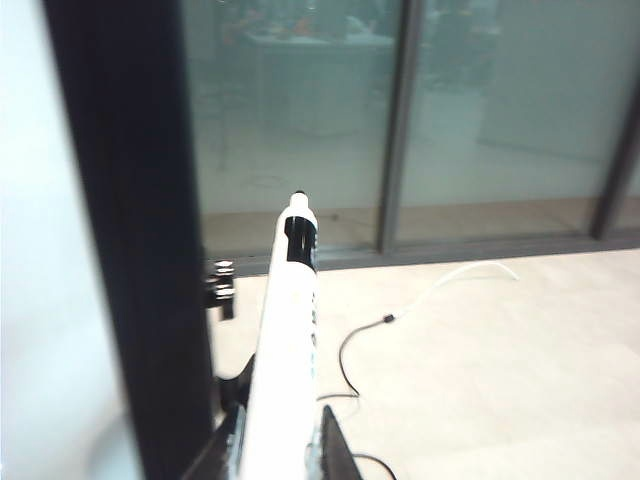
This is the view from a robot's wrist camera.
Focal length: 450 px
The marker pen at (291, 341) lies at a distance from the spot at (400, 309) of about 1.7 metres.
From the lens, the marker pen at (291, 341) is about 0.1 metres away.
Measured in 3D, the distance from the spot at (217, 283) to the spot at (476, 436) is 1.3 metres.
The distance from the camera to the spot at (412, 16) is 1.5 metres.
The estimated depth of the spot at (400, 309) from the camera is 1.7 metres.
The 3D distance between the spot at (82, 279) and the spot at (278, 179) comes to 1.6 metres.
